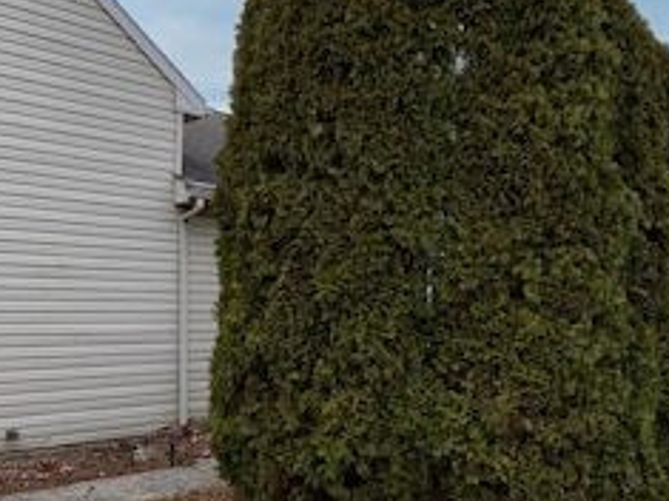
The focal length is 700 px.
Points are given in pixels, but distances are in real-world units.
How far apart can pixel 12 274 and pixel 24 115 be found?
1612 millimetres

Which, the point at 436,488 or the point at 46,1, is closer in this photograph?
the point at 436,488

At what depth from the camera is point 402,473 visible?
4081 millimetres

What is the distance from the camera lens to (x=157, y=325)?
8.06 m

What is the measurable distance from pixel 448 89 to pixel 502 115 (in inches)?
14.1

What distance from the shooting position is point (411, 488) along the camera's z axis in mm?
4101

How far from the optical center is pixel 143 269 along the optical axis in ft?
26.1

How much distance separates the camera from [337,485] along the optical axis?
411cm

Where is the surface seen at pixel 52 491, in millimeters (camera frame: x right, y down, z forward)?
(-2280, 1950, 5445)

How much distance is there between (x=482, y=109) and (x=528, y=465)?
2084 millimetres

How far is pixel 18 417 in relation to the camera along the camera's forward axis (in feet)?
22.6

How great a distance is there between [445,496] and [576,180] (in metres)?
2.00

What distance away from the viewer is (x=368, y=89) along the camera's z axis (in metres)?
4.28

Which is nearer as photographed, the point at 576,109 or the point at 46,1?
the point at 576,109

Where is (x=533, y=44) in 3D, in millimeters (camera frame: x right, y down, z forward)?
(1146, -1184, 4244)

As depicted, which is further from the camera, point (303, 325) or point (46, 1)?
point (46, 1)

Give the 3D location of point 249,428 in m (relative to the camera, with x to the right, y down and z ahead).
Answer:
(-0.55, 1.14, 4.39)

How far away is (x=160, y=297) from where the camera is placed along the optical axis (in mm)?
8084

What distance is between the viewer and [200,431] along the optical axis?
7.99 metres

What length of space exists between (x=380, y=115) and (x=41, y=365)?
189 inches

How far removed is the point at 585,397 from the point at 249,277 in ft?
7.03
